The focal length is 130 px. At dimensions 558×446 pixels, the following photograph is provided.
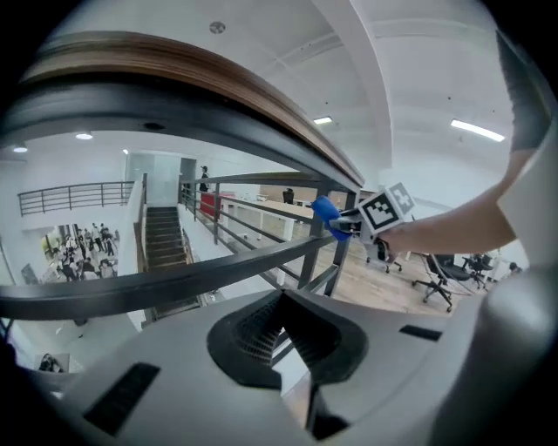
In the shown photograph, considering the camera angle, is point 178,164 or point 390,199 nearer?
point 390,199

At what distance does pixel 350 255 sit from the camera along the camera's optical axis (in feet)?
7.540

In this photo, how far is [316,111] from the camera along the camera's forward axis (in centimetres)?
293.4

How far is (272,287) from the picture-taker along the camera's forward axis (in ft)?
3.563

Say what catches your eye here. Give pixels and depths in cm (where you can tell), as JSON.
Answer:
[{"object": "handrail", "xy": [174, 65]}, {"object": "cloth", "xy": [325, 212], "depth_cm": 35.9}]

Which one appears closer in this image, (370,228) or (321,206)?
(370,228)

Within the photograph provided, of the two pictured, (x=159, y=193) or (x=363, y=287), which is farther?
(x=159, y=193)

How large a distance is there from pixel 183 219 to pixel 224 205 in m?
2.815

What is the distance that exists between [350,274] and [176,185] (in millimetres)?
7812

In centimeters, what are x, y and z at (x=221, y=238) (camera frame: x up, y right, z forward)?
(-19.0, -77.2, 158.9)

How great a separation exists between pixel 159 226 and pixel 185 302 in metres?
2.728

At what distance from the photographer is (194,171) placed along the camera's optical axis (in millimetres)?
6053

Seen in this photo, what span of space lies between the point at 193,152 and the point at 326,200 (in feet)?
20.459

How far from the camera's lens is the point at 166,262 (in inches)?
120.90

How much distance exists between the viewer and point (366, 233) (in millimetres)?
243

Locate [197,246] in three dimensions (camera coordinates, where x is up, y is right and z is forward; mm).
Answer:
(-442, -1570, 2199)

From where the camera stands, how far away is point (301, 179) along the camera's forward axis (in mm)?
670

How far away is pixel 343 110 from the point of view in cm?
257.1
